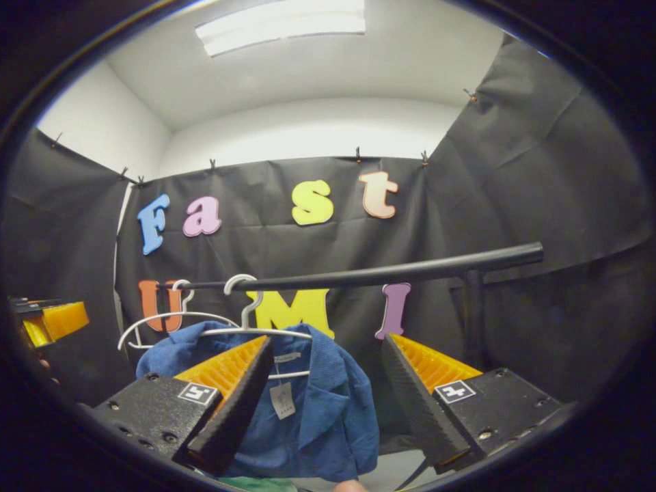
<question>Where along the depth axis is pixel (398, 238), counting from the camera? Answer in mm. Digits only.</question>
<answer>902</answer>
<question>What's the distance between pixel (337, 111) and the black rail at (379, 272)? Answer in mm. Digits only.</question>
<answer>2059</answer>
<question>farther from camera: pixel (419, 226) or the black rail at (379, 272)?</question>
<answer>pixel (419, 226)</answer>
<question>What distance is pixel (240, 391) from the camera at? Answer in mm. Digits only.</question>
<answer>76</answer>
<question>Estimate how far from the lens pixel (378, 290) is. Answer in mm. Digits only.</question>
<answer>864</answer>
<question>Could you tell me how far apart pixel (419, 226) and pixel (321, 386) really are? Answer in mm. Digits only.</question>
<answer>860</answer>
